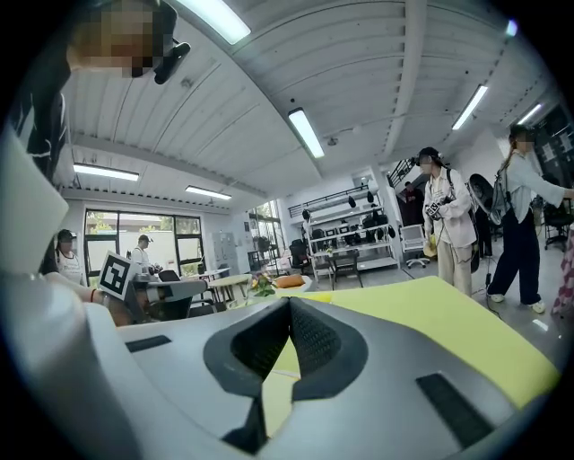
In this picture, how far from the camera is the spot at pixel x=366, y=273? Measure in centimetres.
281.6
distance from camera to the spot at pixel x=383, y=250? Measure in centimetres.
373.0
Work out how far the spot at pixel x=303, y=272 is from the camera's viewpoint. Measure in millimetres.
3776
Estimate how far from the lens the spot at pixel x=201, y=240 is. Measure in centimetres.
433.6
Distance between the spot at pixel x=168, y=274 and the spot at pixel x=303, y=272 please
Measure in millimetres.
3207
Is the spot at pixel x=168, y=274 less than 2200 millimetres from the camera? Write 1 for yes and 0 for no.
1
